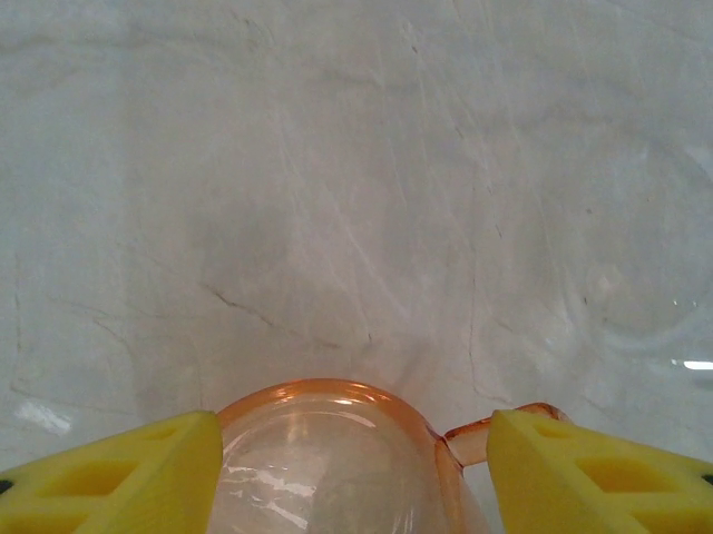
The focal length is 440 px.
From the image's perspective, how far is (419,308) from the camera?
0.157 m

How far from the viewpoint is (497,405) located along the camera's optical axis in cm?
16.8

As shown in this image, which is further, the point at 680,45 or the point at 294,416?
the point at 680,45

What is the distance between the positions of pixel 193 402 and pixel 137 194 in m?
0.068

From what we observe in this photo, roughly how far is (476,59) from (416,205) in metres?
0.057

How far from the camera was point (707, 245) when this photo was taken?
187mm

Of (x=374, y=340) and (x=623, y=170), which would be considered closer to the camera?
(x=374, y=340)

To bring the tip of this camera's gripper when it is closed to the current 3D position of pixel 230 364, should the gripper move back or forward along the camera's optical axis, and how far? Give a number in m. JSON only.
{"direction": "forward", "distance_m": 0.050}

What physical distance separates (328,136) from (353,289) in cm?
5.2

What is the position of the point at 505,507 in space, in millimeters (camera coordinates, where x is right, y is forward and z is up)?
(30, 84, -47)

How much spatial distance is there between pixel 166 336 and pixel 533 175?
142mm

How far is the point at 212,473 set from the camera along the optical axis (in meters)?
0.087

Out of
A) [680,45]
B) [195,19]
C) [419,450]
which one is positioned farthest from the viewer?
[680,45]

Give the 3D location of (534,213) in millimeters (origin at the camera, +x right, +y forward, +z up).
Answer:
(70, 166, 21)

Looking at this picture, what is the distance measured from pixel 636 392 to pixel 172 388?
18.4cm

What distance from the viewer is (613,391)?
18.1 cm

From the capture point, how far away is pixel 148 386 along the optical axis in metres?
0.137

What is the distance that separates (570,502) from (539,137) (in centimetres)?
13.9

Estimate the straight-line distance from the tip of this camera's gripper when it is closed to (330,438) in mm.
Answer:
60

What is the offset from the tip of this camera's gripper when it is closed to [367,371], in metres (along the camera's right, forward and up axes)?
(0.005, 0.061, -0.001)

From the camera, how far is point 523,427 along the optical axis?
0.079m

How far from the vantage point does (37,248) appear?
12.7 centimetres

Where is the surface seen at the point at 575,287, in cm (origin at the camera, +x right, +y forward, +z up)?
(8.9, 17.3, -0.8)

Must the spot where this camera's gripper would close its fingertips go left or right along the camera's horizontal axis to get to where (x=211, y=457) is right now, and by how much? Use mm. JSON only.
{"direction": "left", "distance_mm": 29}

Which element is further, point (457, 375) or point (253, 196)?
point (457, 375)

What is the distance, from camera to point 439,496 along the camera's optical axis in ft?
0.520

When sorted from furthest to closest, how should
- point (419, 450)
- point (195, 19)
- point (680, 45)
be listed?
point (680, 45), point (419, 450), point (195, 19)
